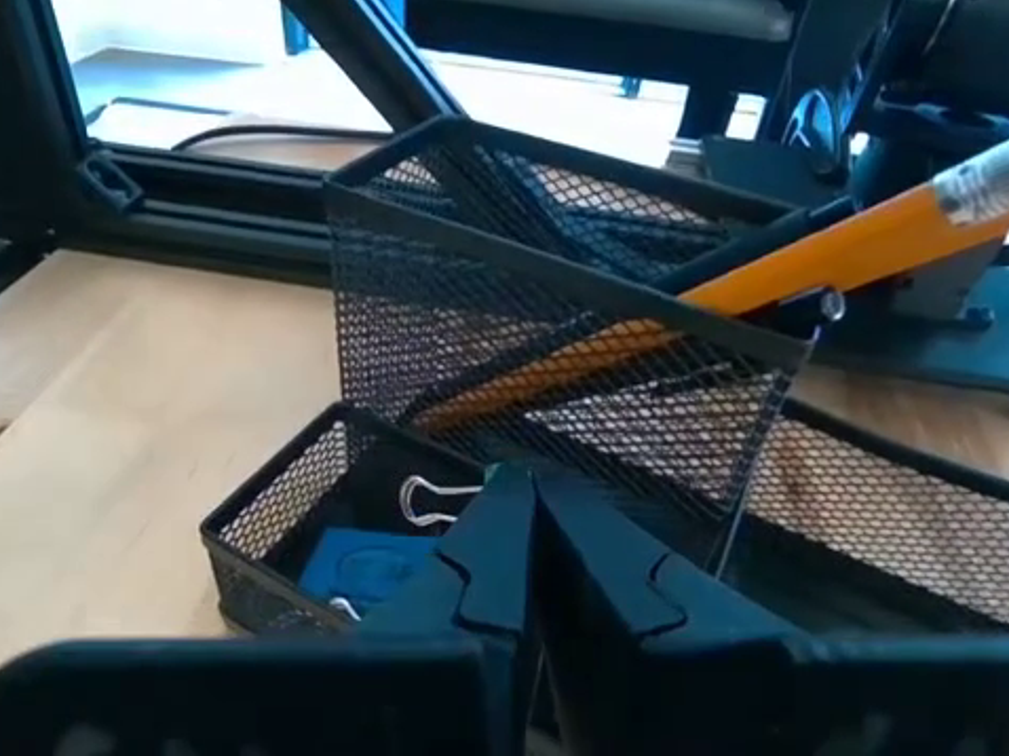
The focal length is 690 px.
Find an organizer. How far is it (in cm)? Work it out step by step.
Pixel: (324, 488)
Endpoints: (227, 620), (414, 437)
Size in the image = sqrt((414 - 227)**2 + (620 - 437)**2) = 262 px
Actual size ~ 6.4 cm
Depth = focal length * actual size / size in the image = 690 * 6.4 / 262 = 16.9 cm
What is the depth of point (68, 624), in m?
0.170
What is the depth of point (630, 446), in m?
0.155
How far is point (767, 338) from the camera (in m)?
0.114
